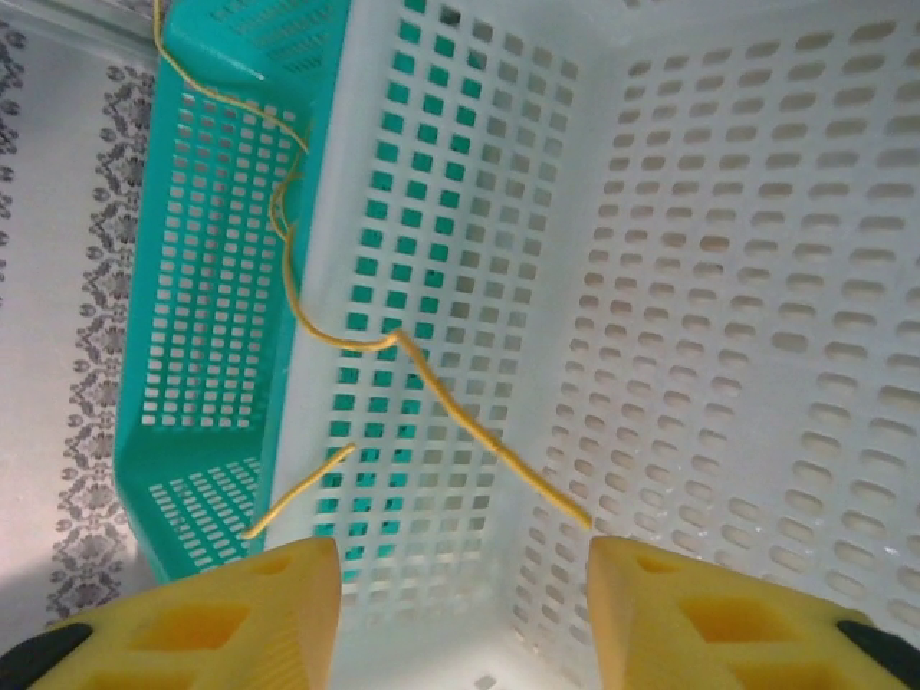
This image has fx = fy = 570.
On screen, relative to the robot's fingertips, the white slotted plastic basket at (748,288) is higher.
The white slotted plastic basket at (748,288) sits 7.4 in from the camera.
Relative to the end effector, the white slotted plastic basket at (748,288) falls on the right.
